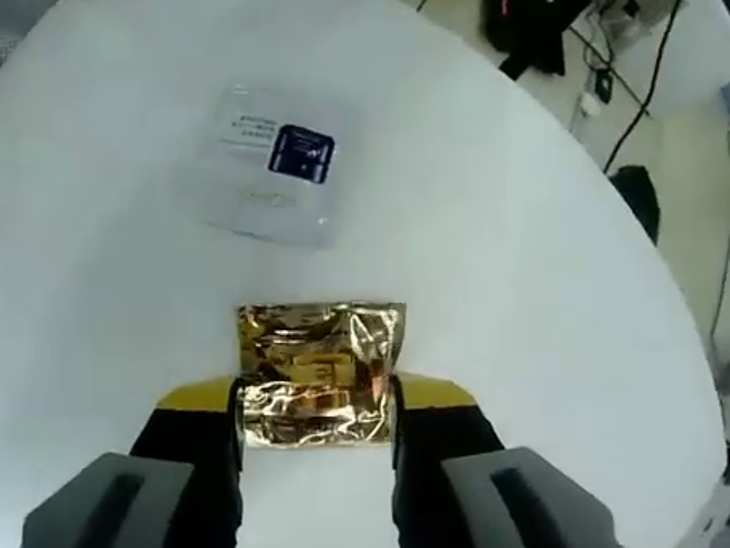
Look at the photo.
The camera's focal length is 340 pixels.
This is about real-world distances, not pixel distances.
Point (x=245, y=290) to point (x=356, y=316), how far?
around 4.3 cm

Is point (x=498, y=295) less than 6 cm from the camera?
no

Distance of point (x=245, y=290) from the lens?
around 12.4 cm

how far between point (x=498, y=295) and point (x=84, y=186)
around 19.2 cm

